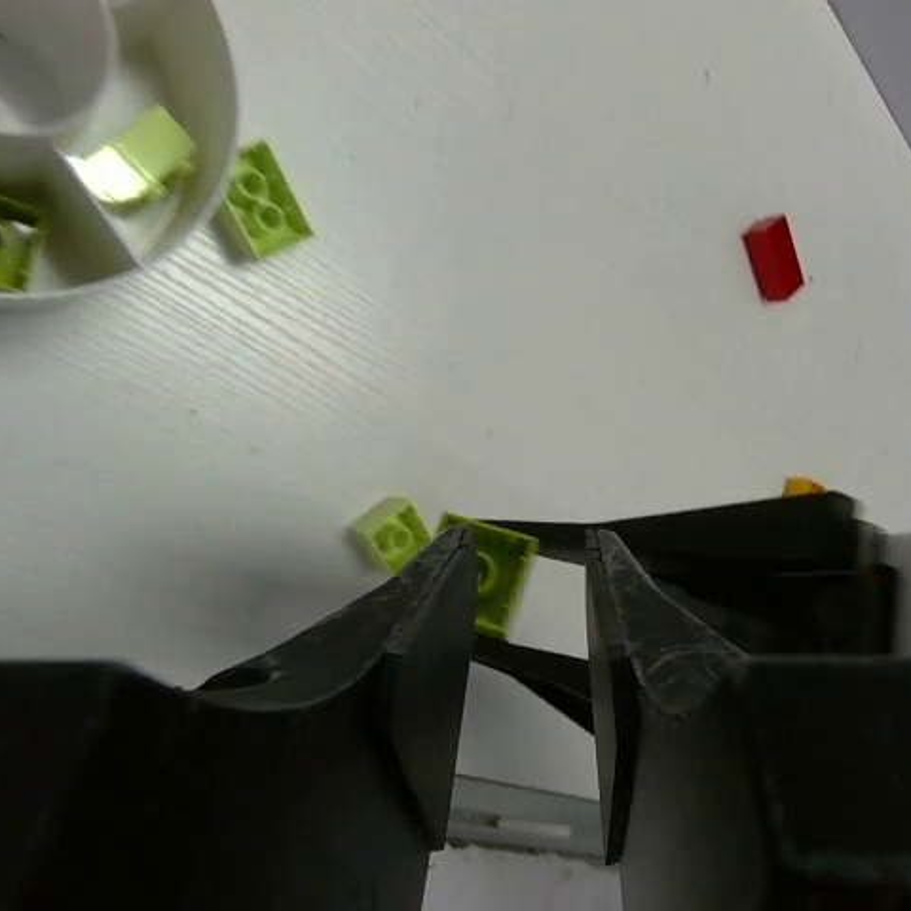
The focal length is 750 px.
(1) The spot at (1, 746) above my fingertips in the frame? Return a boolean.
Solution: False.
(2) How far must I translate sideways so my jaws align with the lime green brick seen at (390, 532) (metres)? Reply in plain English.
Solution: With respect to the gripper tips, the lateral displacement of the lime green brick seen at (390, 532) is 0.08 m left.
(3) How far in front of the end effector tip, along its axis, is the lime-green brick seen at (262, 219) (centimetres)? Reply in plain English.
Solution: The fingertips would draw even with the lime-green brick seen at (262, 219) after a forward move of 23 cm.
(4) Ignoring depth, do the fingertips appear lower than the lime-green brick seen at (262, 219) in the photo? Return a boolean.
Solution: True.
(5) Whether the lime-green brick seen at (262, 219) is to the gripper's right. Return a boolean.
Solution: false
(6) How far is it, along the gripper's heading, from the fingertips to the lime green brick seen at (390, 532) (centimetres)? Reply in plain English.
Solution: The approach depth from the fingertips to the lime green brick seen at (390, 532) is about 14 cm.
